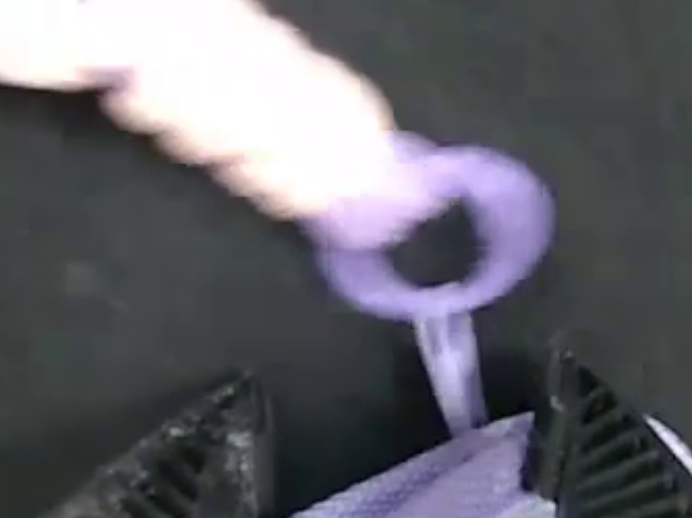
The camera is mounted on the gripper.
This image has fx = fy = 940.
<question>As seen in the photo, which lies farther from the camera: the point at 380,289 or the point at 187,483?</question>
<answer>the point at 380,289</answer>
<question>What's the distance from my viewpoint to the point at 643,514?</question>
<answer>10.3 centimetres</answer>
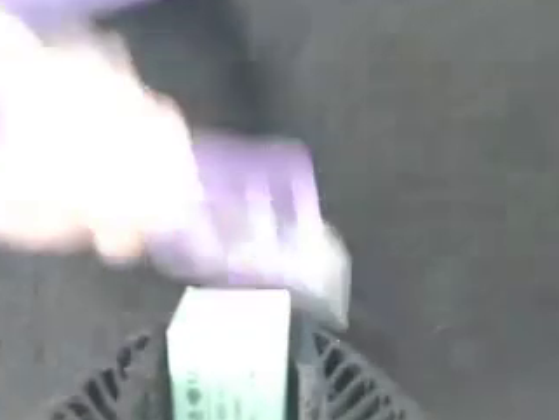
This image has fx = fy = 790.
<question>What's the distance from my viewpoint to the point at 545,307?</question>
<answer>22.6 centimetres</answer>
